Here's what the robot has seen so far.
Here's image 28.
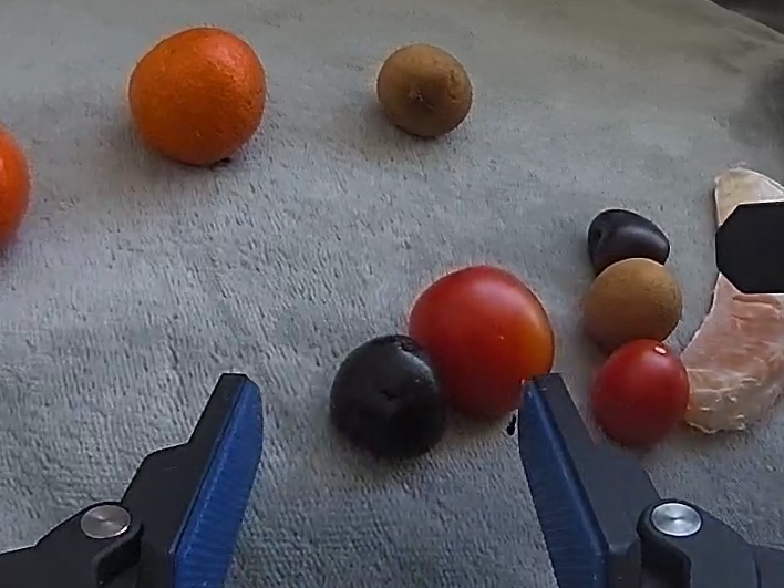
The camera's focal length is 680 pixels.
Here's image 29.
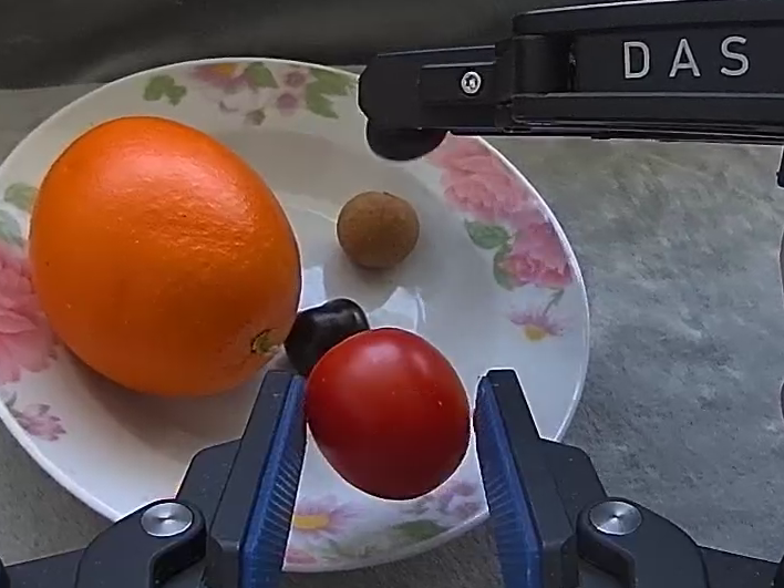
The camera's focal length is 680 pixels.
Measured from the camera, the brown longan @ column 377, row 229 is 21.3cm away.
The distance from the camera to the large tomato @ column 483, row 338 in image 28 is 13.9cm.
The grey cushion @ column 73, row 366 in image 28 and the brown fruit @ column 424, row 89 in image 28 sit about 12.0cm from each other.
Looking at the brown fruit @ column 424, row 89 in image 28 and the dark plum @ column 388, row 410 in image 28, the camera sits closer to the dark plum.
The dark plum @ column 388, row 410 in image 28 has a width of 2.3cm.
